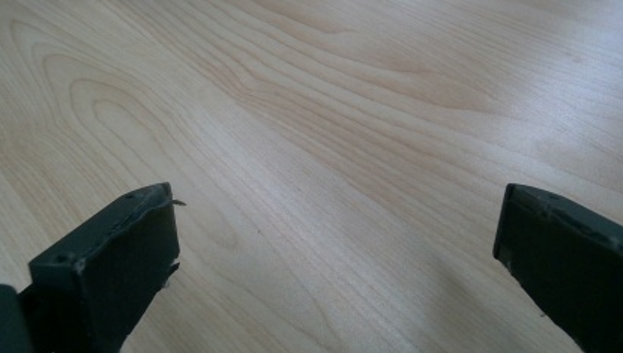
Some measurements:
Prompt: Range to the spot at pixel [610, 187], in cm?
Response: Roughly 13.2cm.

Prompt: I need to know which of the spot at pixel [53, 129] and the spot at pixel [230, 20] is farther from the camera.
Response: That's the spot at pixel [230, 20].

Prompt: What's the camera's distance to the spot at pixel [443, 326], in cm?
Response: Its depth is about 10.2cm.

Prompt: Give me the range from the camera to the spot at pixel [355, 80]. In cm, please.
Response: Around 16.4cm.

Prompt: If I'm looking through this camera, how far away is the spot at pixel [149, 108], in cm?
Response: It's roughly 15.1cm from the lens.

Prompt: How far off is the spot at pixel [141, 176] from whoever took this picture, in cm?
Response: Close to 13.0cm.

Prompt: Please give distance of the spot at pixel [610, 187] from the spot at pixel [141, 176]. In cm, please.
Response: Best guess: 18.9cm.

